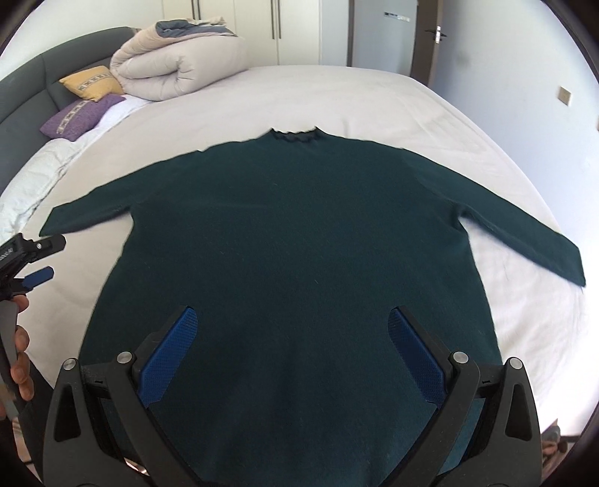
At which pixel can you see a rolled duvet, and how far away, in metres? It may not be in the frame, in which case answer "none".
x=176, y=67, 0.805m

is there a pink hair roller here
no

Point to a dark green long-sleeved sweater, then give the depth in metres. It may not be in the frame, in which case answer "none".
x=292, y=232, 0.311m

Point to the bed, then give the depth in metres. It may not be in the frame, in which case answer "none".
x=374, y=101, 0.717m

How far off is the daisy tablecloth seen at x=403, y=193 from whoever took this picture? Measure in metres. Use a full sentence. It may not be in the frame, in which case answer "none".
none

